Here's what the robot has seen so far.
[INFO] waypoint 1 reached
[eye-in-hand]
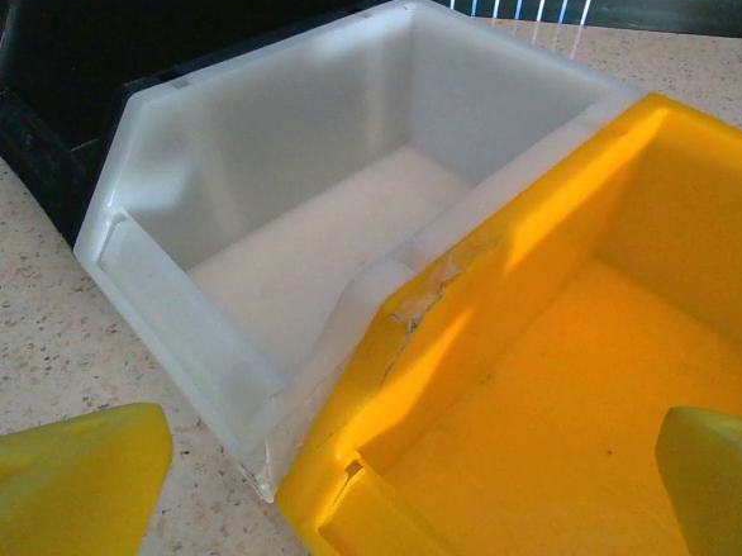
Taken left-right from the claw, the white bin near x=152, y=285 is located 85 mm to the left.
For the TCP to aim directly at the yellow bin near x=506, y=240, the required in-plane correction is 25 mm to the right and 17 mm up.
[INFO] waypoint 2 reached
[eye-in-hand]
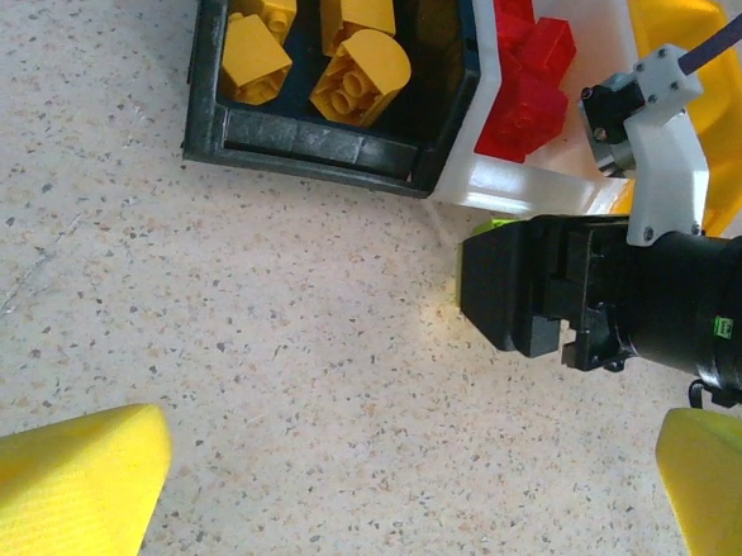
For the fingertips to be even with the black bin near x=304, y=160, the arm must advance 150 mm.
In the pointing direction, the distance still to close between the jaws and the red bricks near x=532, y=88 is 206 mm.
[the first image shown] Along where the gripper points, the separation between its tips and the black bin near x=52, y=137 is 131 mm.
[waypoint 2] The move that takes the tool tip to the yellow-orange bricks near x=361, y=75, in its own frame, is 26 mm to the left, 40 mm up and 183 mm forward.
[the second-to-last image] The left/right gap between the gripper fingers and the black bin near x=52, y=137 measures 150 mm to the left.
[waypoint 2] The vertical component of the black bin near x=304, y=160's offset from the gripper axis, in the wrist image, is 8 mm up.
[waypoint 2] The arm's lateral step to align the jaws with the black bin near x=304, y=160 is 50 mm to the left.
